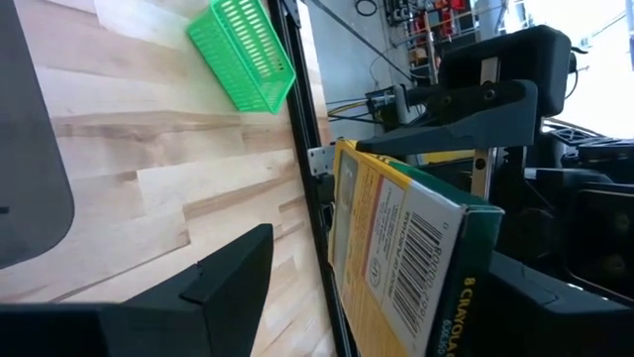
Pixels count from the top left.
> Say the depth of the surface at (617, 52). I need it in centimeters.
approx. 360 cm
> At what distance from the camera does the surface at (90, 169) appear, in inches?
approx. 11 in
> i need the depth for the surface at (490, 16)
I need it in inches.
approx. 160 in
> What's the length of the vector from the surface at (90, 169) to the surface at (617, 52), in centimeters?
approx. 510 cm
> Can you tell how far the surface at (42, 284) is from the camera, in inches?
approx. 9 in
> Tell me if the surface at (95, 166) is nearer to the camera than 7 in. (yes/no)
no
